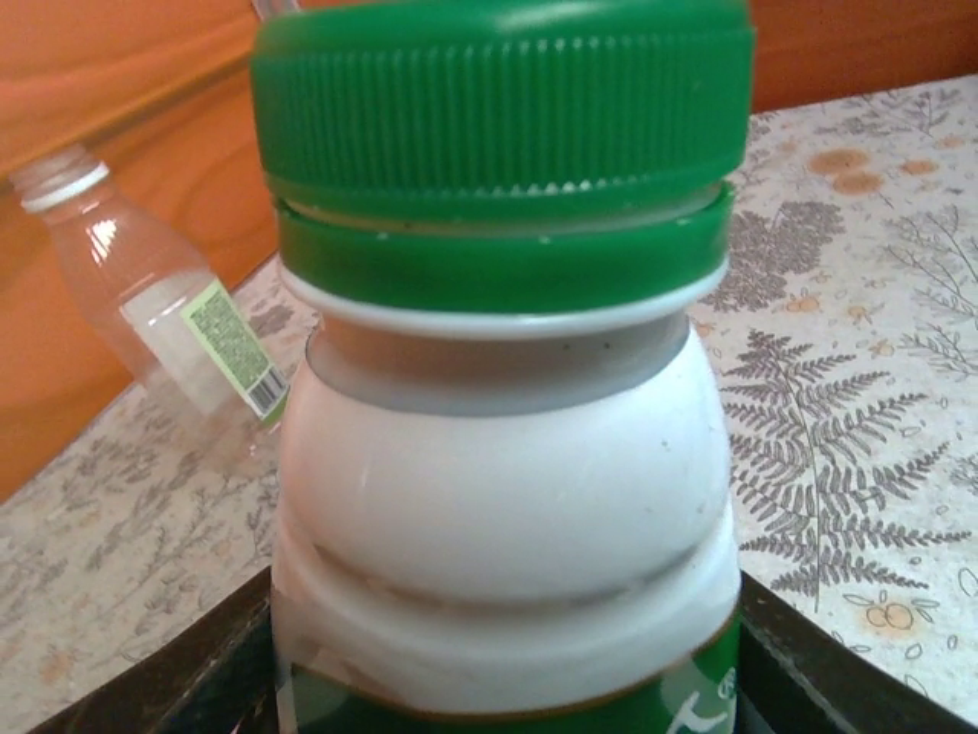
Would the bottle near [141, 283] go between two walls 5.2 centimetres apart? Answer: no
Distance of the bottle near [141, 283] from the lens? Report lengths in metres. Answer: I'd say 0.302 metres.
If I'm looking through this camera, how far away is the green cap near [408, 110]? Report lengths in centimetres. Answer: Roughly 4.4 centimetres.
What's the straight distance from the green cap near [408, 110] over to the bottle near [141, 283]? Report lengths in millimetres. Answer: Roughly 311 millimetres in a straight line.
